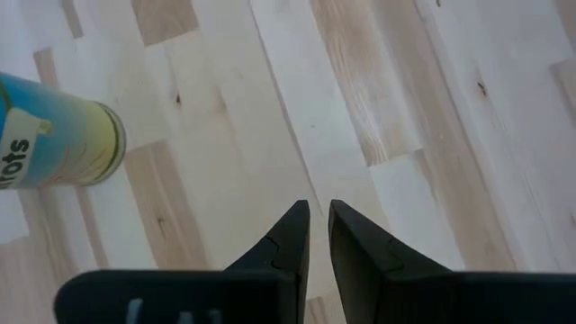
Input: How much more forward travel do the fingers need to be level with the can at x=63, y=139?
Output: approx. 6.9 centimetres
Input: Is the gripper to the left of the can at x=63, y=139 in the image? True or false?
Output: false
